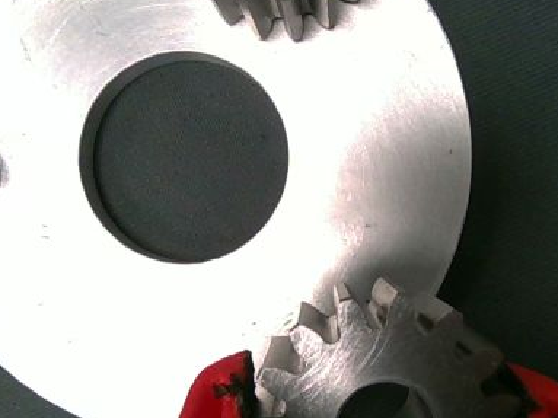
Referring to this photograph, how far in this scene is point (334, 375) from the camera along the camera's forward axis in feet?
0.269

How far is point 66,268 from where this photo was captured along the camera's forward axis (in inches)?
5.43

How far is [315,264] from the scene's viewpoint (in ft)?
0.436

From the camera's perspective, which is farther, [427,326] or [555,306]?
[555,306]

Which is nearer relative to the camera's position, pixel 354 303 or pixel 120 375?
pixel 354 303

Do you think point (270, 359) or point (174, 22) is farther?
point (174, 22)

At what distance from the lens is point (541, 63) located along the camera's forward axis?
135 mm

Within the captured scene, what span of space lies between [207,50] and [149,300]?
0.061 m

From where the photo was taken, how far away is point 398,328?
0.269ft

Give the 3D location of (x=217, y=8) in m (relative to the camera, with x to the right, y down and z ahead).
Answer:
(-0.013, -0.043, 0.125)

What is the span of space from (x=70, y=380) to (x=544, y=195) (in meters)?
0.123

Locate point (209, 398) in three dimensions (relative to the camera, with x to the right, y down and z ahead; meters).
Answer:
(-0.010, 0.028, 0.083)

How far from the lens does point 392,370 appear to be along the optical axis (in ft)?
0.266

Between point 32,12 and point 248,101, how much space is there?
54 millimetres

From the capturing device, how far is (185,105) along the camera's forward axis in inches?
5.64

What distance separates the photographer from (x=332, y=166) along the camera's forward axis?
13.3cm

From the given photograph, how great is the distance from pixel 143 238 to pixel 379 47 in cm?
7.3

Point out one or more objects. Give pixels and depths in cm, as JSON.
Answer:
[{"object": "flat round plate", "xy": [341, 178], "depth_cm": 13.3}]
